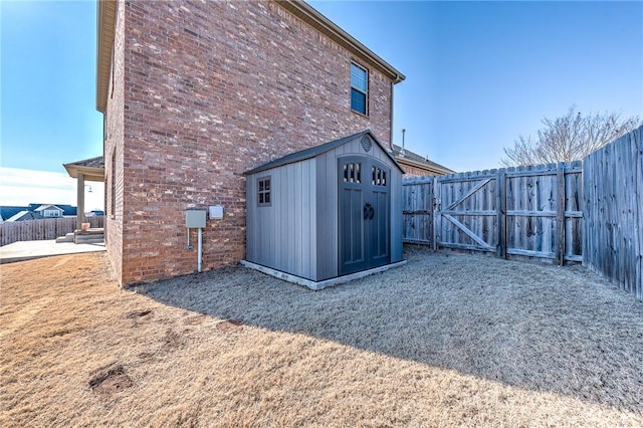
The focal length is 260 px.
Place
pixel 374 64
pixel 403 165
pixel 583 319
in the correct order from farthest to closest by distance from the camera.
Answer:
pixel 403 165 → pixel 374 64 → pixel 583 319

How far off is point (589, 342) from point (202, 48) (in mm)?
7436

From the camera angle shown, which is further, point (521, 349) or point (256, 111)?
point (256, 111)

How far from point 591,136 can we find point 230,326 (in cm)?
1608

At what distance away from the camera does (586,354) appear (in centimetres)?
223

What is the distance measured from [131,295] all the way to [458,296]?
16.3ft

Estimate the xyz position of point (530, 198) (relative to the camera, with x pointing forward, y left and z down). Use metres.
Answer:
(5.71, -4.65, -0.35)

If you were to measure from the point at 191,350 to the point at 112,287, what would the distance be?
306 cm

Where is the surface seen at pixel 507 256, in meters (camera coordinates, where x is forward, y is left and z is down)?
(6.03, -4.37, 1.00)

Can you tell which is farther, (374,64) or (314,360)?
(374,64)

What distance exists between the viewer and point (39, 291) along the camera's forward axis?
4.16m

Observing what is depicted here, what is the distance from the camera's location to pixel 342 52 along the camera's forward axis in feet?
27.2

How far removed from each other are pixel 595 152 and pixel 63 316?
8548mm

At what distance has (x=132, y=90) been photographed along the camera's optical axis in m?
4.54

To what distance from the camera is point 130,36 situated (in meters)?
4.54

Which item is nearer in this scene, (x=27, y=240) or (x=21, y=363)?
(x=21, y=363)

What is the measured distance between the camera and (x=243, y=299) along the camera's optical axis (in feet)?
12.4

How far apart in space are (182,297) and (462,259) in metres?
5.78

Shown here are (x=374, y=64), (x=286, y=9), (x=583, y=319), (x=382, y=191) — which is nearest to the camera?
(x=583, y=319)

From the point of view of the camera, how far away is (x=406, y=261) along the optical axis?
600cm

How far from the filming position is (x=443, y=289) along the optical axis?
399 cm

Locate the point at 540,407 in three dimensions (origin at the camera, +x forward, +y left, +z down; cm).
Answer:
(168, -143, 126)

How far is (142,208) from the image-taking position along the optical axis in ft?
15.1
